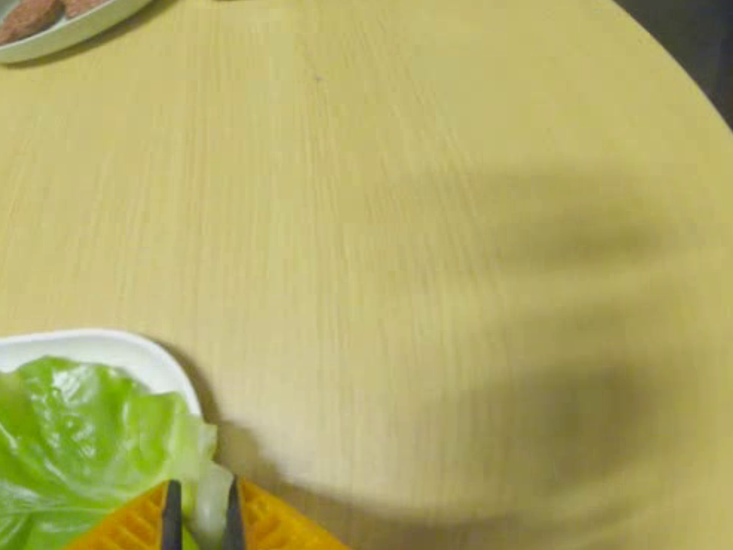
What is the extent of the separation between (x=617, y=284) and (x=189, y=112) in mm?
249

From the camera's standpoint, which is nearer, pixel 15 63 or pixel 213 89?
pixel 213 89

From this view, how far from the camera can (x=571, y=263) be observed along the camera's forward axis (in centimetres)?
21.4

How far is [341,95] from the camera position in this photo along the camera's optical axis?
0.852 feet

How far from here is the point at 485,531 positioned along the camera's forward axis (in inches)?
6.27

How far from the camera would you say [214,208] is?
0.728 ft

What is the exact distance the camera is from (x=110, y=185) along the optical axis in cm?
22.9

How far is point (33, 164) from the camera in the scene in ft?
0.780

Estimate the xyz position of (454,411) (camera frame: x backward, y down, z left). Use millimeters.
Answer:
(-181, 58, -36)

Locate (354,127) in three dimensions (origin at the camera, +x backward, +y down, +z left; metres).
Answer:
(-0.247, -0.088, 0.002)

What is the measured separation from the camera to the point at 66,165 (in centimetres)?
23.7

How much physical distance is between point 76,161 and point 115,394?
6.60 inches

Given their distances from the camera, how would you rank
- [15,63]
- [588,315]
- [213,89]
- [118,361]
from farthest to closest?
[15,63], [213,89], [588,315], [118,361]

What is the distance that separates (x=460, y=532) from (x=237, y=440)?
0.097 m

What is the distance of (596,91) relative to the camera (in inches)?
10.82

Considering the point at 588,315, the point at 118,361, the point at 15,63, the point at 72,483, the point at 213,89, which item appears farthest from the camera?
the point at 15,63

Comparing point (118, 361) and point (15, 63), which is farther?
point (15, 63)

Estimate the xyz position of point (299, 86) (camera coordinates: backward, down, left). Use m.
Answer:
(-0.263, -0.125, 0.032)

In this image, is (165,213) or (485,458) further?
(165,213)

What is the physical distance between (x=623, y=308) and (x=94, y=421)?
23.2 centimetres

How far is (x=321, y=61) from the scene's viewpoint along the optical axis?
0.276 metres

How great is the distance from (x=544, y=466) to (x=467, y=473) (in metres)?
0.033

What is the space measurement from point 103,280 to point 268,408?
0.344 ft
